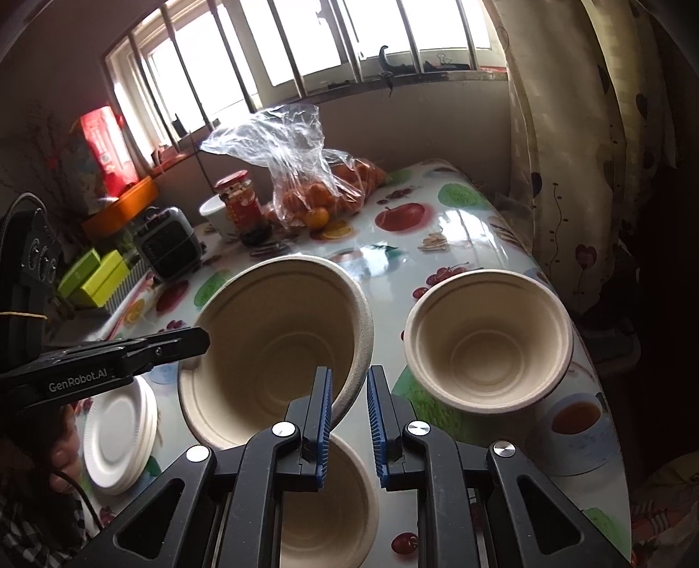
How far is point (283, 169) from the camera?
0.469 metres

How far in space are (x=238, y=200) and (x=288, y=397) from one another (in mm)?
383

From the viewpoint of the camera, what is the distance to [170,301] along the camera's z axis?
0.445m

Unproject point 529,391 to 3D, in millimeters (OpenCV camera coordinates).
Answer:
(126, 73, 155)

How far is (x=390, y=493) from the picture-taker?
0.160 m

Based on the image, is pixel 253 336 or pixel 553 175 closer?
pixel 253 336

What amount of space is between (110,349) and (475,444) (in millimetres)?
239

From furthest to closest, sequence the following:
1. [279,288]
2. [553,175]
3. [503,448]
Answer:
[553,175]
[279,288]
[503,448]

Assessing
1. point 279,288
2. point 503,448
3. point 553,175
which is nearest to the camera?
point 503,448

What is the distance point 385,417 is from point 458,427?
0.463ft

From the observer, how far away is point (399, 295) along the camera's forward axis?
310mm

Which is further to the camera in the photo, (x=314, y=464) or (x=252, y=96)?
(x=252, y=96)

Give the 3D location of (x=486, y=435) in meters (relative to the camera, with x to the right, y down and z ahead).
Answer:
(0.104, 0.112, 0.170)

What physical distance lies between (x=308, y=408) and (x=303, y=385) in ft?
0.289

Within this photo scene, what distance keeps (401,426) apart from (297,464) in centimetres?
3.4

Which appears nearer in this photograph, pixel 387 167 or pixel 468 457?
pixel 468 457

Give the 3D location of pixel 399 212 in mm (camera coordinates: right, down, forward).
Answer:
(83, -120, 452)

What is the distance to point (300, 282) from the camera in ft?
0.610

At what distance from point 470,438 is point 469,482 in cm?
14.0

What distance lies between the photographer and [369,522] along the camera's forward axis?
0.117 m

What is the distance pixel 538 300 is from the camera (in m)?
0.191

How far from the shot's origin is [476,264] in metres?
0.302

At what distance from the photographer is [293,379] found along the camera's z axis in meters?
0.179
